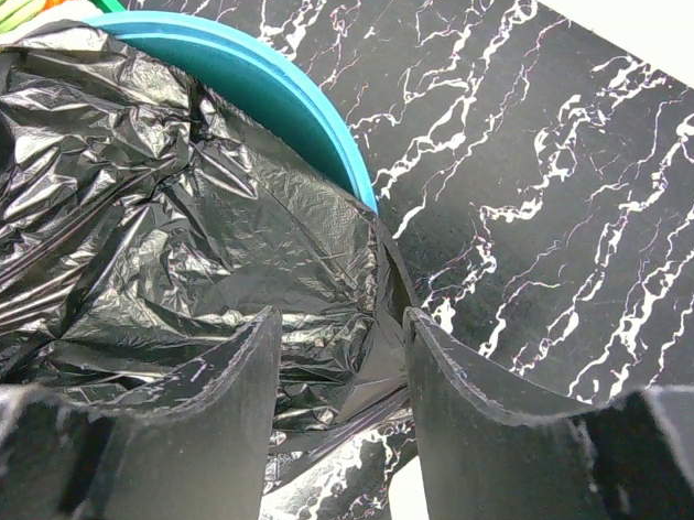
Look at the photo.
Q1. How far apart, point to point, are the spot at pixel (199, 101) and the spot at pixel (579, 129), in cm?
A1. ~41.2 cm

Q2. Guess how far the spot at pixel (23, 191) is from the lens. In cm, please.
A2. ~20.6 cm

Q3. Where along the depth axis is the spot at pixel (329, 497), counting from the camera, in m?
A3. ~0.440 m

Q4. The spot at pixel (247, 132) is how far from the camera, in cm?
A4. ~20.5 cm

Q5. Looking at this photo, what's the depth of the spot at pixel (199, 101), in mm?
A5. ~208 mm

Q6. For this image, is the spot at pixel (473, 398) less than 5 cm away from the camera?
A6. No

